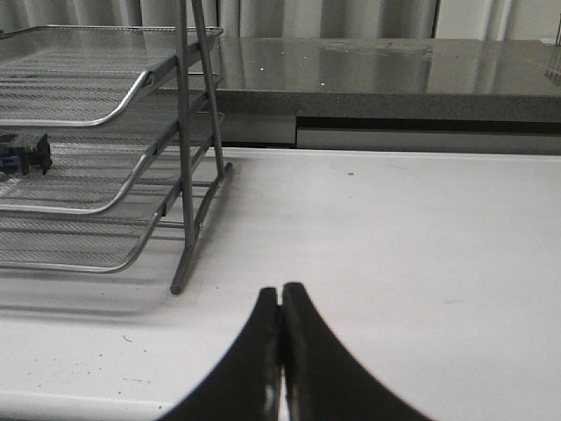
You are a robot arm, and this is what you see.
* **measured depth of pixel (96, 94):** 379 millimetres
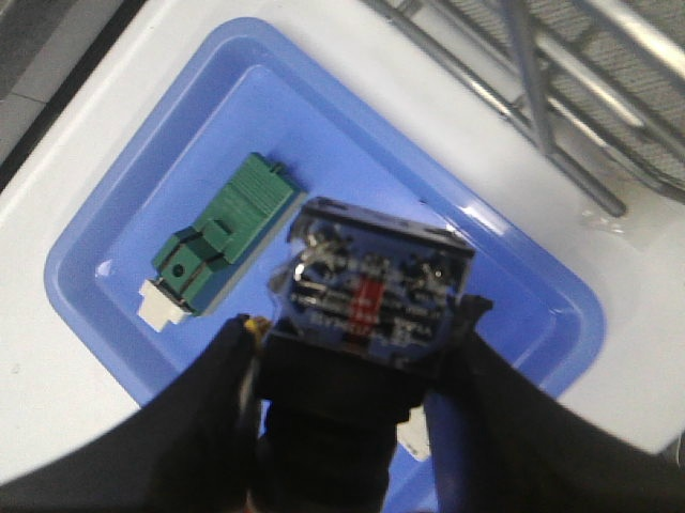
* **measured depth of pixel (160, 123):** 374 millimetres
